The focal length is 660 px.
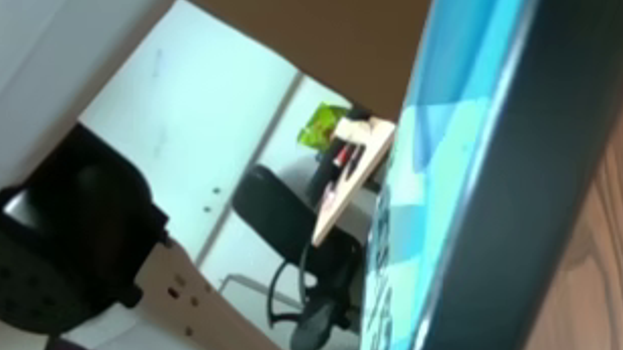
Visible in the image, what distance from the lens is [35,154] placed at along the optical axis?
0.312 metres

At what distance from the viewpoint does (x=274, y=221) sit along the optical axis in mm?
3034

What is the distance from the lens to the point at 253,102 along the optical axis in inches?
120.81

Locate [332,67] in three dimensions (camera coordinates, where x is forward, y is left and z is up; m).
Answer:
(0.875, -0.031, 0.140)

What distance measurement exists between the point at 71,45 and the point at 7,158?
69mm

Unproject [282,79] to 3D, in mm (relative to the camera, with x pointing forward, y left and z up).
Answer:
(3009, 121, 424)

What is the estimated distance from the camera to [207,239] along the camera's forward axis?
338.5 centimetres

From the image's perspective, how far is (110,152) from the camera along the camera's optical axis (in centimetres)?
36.8

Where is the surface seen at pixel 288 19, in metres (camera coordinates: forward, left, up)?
(0.849, 0.026, 0.196)

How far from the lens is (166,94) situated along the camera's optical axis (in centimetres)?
308.8

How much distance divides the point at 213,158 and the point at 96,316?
113.50 inches

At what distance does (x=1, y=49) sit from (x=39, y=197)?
82 mm

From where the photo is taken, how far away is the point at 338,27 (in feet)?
2.766

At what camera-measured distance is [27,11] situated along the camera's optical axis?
0.270 m

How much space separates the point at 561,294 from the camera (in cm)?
56.0

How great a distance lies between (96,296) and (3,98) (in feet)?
0.350
